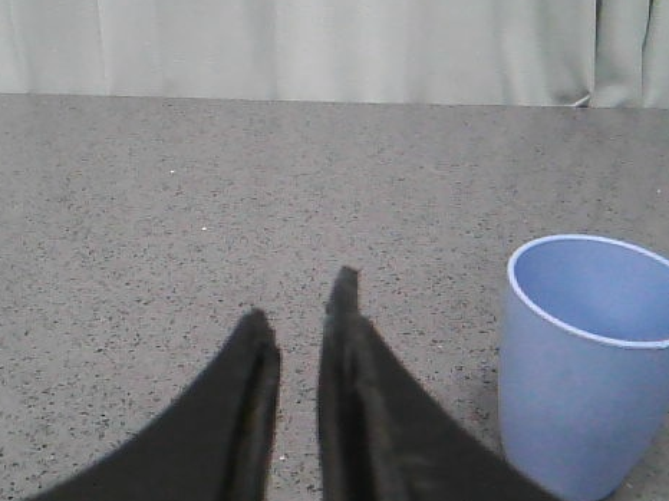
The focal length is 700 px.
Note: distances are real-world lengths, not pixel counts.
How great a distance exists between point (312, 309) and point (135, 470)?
1.233ft

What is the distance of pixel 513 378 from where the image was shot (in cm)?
31.3

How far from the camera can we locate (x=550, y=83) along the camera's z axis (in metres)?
0.765

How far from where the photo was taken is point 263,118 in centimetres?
71.5

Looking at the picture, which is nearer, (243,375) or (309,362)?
(243,375)

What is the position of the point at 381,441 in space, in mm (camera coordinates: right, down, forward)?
(5, 22, 83)

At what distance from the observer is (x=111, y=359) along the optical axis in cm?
40.1

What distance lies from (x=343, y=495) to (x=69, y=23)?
28.47 inches

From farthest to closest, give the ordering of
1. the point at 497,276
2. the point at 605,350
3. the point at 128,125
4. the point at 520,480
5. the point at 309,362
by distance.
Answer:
the point at 128,125, the point at 497,276, the point at 309,362, the point at 605,350, the point at 520,480

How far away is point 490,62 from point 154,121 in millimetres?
360

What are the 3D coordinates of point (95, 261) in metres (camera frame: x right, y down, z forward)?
(-0.165, 0.008, 0.484)

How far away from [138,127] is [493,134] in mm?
351

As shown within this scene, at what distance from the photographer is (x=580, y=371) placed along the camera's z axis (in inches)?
10.94

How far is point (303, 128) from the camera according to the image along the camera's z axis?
27.44 inches

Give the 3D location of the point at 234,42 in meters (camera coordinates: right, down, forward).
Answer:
(-0.105, -0.219, 0.726)

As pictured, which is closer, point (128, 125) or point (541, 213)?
point (541, 213)

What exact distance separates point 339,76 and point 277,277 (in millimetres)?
350

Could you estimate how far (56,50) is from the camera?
726 millimetres

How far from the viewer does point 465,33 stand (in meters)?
0.731

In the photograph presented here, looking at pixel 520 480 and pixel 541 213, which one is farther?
pixel 541 213

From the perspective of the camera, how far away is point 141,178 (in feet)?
1.942

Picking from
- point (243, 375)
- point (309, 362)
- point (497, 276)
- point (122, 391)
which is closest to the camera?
point (243, 375)

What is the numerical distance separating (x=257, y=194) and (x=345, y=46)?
9.71 inches
